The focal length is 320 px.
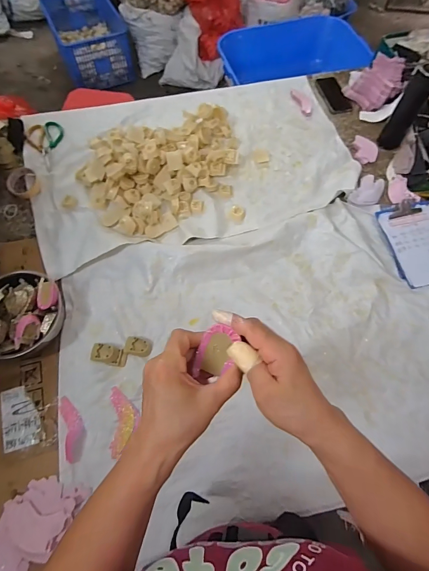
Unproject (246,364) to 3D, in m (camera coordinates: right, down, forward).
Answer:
(0.031, 0.076, 0.305)

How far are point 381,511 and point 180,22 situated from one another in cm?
258.0

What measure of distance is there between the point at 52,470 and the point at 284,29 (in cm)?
184.6

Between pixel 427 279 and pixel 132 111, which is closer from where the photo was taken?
pixel 427 279

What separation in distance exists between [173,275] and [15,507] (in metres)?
0.538

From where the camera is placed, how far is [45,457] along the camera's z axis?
0.621 meters

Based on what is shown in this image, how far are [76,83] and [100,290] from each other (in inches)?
77.17

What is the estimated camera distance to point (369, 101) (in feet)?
3.397

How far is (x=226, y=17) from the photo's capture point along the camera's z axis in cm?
194.2

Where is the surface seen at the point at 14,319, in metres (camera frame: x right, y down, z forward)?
(-0.415, 0.071, 0.660)

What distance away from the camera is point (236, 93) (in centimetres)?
106.7

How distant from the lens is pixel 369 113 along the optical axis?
1040 mm

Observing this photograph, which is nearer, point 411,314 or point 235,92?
point 411,314

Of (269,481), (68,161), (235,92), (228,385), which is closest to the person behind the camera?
(228,385)

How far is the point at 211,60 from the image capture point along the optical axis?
82.16 inches

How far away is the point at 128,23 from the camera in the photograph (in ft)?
6.872

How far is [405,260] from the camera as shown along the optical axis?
2.612ft

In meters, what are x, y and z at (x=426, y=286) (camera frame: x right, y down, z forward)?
(0.513, 0.003, 0.770)

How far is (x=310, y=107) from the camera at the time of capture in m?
1.031

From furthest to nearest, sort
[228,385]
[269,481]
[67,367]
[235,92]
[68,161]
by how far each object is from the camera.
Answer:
1. [235,92]
2. [68,161]
3. [67,367]
4. [269,481]
5. [228,385]

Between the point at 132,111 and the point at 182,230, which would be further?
the point at 132,111

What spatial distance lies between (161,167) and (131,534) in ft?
2.644

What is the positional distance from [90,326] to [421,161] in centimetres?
101.4
